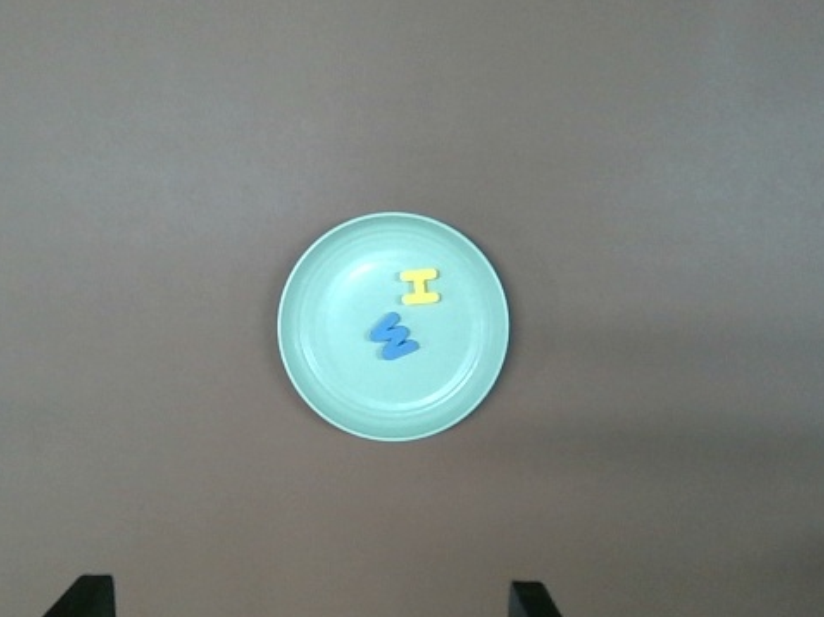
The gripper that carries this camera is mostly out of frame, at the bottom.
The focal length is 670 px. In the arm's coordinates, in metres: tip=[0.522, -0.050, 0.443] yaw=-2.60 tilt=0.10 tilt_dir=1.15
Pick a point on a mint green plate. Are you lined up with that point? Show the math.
Mint green plate: at (381, 390)
Where the gripper would land: (384, 359)
Error right in the picture ≈ -0.003 m
Error up in the picture ≈ -0.028 m
Picture right, in the arm's axes = (cos(yaw), sin(yaw)) = (cos(-2.60), sin(-2.60)) = (-0.857, -0.516)
Picture up, in the arm's axes = (-sin(yaw), cos(yaw)) = (0.516, -0.857)
Move = error right * picture right + error up * picture up = -0.003 * (-0.857, -0.516) + (-0.028) * (0.516, -0.857) = (-0.012, 0.026) m
Target = tip + move = (0.522, -0.050) + (-0.012, 0.026) = (0.510, -0.024) m
Length of the move = sqrt((-0.012)^2 + 0.026^2) = 0.029 m
Lined up (within 0.02 m)? 0.029 >= 0.02, so no
